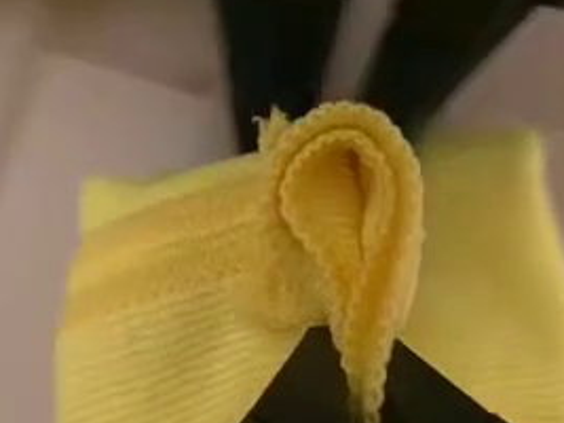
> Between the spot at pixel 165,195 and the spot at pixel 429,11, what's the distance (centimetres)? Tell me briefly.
I get 6.8 cm.
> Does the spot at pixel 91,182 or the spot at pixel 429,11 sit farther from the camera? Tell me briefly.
The spot at pixel 91,182 is deeper.
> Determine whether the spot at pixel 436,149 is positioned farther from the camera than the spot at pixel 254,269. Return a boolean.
True
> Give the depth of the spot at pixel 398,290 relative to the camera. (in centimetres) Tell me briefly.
Depth: 10.6 cm.
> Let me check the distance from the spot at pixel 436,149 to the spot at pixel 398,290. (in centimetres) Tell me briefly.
I'd say 6.9 cm.
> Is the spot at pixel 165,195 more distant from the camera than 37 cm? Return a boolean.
False
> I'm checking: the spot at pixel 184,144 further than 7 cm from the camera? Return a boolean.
True
